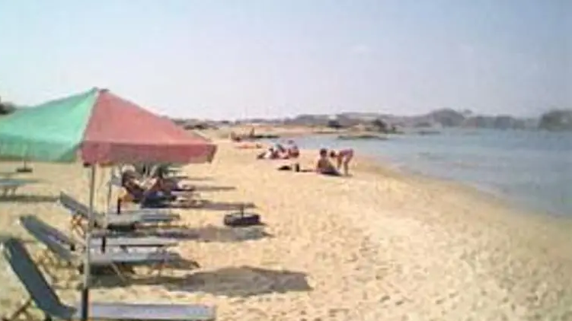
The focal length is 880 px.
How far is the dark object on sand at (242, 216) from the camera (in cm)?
731.6
